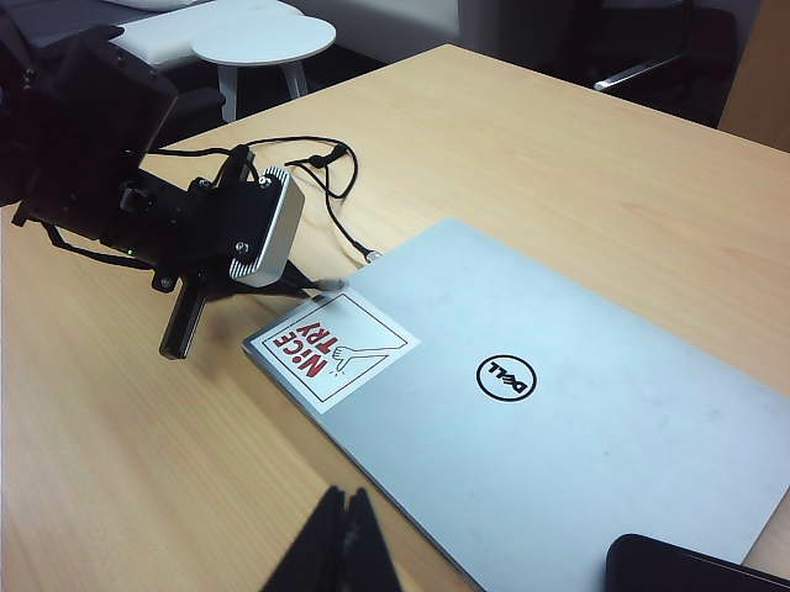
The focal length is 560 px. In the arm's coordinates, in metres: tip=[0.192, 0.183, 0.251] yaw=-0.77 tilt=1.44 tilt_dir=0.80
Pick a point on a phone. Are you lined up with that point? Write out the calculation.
Phone: pixel (691, 566)
Spot straight below the gripper: below the image
Gap right in the image ~ 0.151 m
Gap up in the image ~ 0.081 m
Image right, in the arm's axes = (cos(yaw), sin(yaw)) = (cos(-0.77), sin(-0.77)) = (0.718, -0.696)
Image up, in the arm's axes = (-sin(yaw), cos(yaw)) = (0.696, 0.718)
Move = gap right * image right + gap up * image up = 0.151 * (0.718, -0.696) + 0.081 * (0.696, 0.718) = (0.165, -0.047) m
New position = tip + move = (0.192, 0.183) + (0.165, -0.047) = (0.357, 0.136) m
Distance to move = sqrt(0.165**2 + (-0.047)**2) = 0.172 m
Lined up (within 0.02 m)? 0.172 >= 0.02, so no
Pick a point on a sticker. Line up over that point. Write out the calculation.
Sticker: pixel (331, 349)
Spot straight below the gripper: below the image
Gap right in the image ~ -0.044 m
Gap up in the image ~ 0.238 m
Image right, in the arm's axes = (cos(yaw), sin(yaw)) = (cos(-0.77), sin(-0.77)) = (0.718, -0.696)
Image up, in the arm's axes = (-sin(yaw), cos(yaw)) = (0.696, 0.718)
Move = gap right * image right + gap up * image up = -0.044 * (0.718, -0.696) + 0.238 * (0.696, 0.718) = (0.134, 0.202) m
New position = tip + move = (0.192, 0.183) + (0.134, 0.202) = (0.326, 0.385) m
Distance to move = sqrt(0.134**2 + 0.202**2) = 0.242 m
Already lined up (within 0.02 m)? 0.242 >= 0.02, so no
